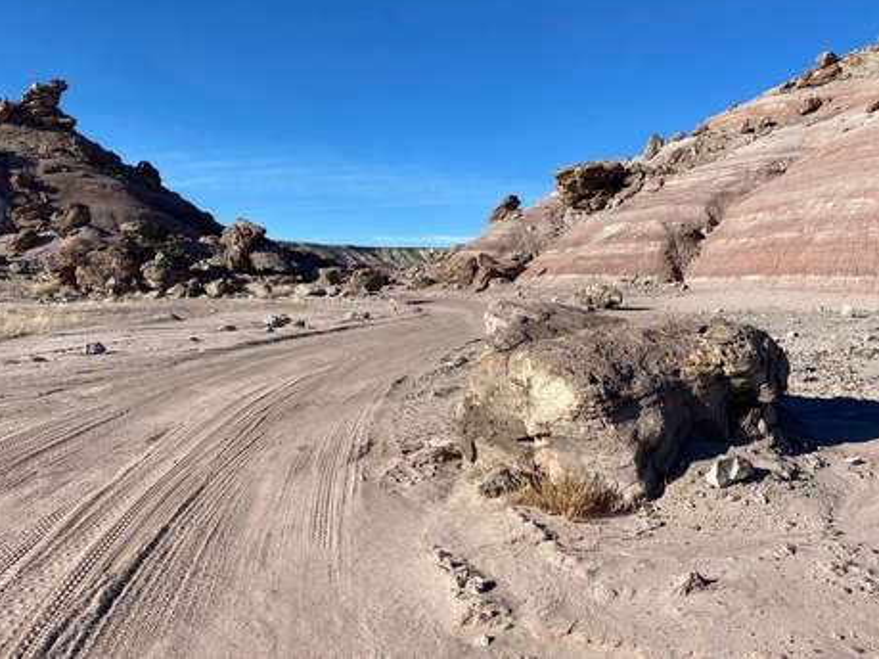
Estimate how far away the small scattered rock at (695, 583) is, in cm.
457.4
